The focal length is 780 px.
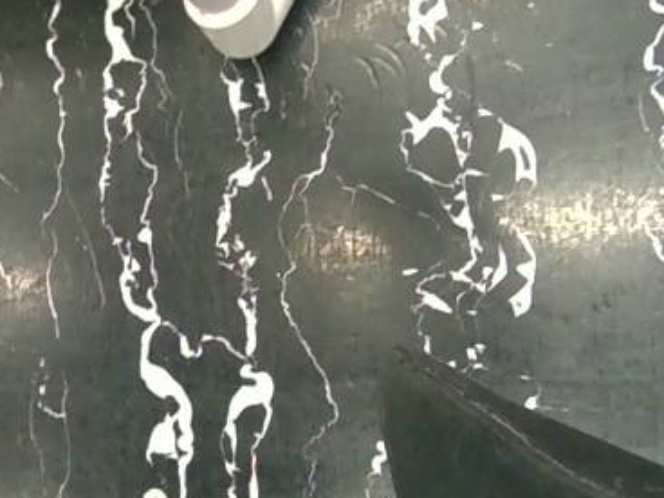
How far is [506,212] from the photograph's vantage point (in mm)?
342

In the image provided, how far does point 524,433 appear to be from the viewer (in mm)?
105

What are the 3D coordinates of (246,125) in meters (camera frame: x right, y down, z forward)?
(-0.041, -0.058, 0.368)

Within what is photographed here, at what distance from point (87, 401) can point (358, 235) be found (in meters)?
0.15

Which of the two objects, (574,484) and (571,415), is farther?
(571,415)

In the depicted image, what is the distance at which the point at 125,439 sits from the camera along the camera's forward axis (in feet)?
1.18

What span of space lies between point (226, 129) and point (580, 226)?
15.7 centimetres

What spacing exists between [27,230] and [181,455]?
14.0 cm

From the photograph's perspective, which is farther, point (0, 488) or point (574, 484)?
point (0, 488)

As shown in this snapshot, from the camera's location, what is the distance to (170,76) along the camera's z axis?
1.242 feet

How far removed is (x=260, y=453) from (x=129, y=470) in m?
0.07

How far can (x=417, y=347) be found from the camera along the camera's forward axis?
0.34 m

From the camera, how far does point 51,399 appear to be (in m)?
0.37

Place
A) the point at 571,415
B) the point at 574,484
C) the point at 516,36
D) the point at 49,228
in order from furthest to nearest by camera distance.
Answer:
the point at 49,228
the point at 516,36
the point at 571,415
the point at 574,484

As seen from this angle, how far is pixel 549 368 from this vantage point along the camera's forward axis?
0.33 metres

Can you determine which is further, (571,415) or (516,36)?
(516,36)

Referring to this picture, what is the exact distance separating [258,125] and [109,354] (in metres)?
0.13

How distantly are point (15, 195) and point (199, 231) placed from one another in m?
0.11

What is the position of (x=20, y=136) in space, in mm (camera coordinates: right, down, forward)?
(-164, -60, 392)

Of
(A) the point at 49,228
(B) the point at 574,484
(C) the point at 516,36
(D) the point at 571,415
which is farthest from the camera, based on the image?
(A) the point at 49,228

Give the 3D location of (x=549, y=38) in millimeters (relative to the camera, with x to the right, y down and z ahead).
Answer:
(86, -86, 348)

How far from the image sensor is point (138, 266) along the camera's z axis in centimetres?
36.9

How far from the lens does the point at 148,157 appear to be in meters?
0.38
